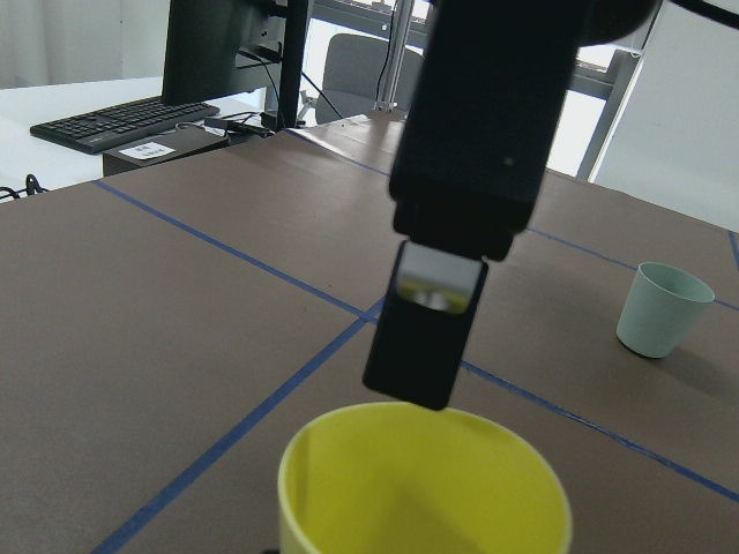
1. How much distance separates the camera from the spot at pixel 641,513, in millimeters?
Somewhere near 392 mm.
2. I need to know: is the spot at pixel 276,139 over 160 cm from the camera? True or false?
false
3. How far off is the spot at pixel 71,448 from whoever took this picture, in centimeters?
Approximately 34.1 cm.
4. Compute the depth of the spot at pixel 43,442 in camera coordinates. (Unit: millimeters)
I'd estimate 340 mm.
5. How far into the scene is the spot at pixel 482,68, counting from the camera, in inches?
The depth is 4.3 in.
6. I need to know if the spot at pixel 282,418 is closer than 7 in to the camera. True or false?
false
